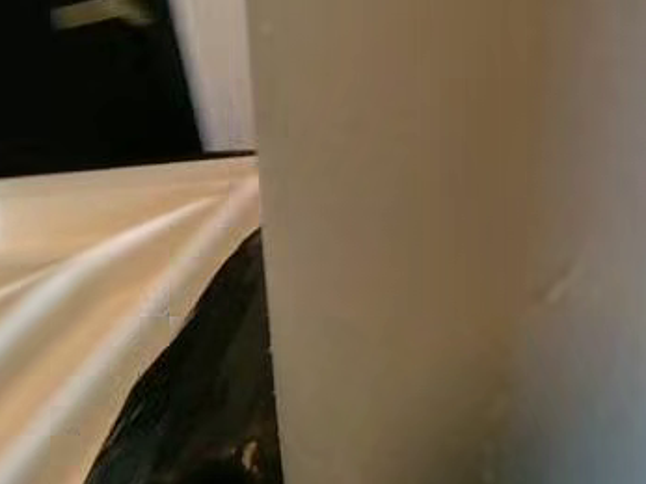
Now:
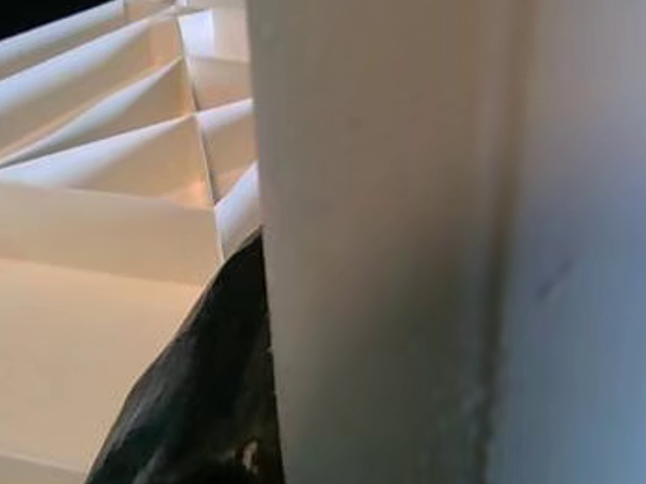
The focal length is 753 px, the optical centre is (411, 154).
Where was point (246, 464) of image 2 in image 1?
on the gripper
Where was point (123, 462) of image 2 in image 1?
on the gripper
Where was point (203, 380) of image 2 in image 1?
on the gripper
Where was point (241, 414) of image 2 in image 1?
on the gripper
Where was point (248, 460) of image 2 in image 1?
on the gripper
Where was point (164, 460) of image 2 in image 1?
on the gripper
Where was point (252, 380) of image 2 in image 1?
on the gripper
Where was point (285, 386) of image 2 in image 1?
on the gripper
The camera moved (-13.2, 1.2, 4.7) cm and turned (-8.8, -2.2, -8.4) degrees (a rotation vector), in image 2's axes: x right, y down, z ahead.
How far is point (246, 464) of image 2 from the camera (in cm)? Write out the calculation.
In image 1: it moves with the camera, so can't triangulate
Depth by eye ~ 5.9 cm
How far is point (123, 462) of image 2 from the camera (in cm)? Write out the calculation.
In image 1: it moves with the camera, so can't triangulate
Depth by eye ~ 5.9 cm
